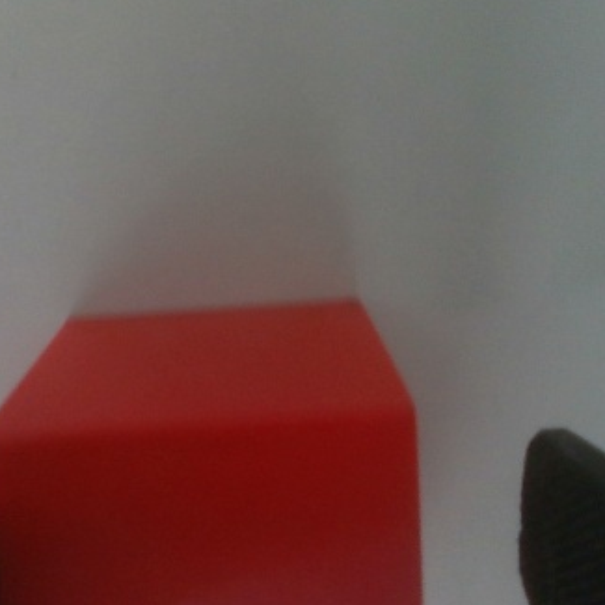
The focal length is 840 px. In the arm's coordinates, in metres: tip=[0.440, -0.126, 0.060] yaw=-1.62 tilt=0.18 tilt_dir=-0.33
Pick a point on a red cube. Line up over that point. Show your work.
Red cube: pixel (201, 460)
Where the gripper would land: (275, 512)
Offset right in the picture ~ -0.010 m
Offset up in the picture ~ 0.015 m
Picture right, in the arm's axes = (cos(yaw), sin(yaw)) = (cos(-1.62), sin(-1.62)) = (-0.049, -0.999)
Picture up, in the arm's axes = (-sin(yaw), cos(yaw)) = (0.999, -0.049)
Move = offset right * picture right + offset up * picture up = -0.010 * (-0.049, -0.999) + 0.015 * (0.999, -0.049) = (0.015, 0.009) m
Target = tip + move = (0.440, -0.126) + (0.015, 0.009) = (0.455, -0.117) m
Length of the move = sqrt(0.015**2 + 0.009**2) = 0.017 m
Lined up before the move (within 0.02 m)? 0.017 < 0.02, so yes
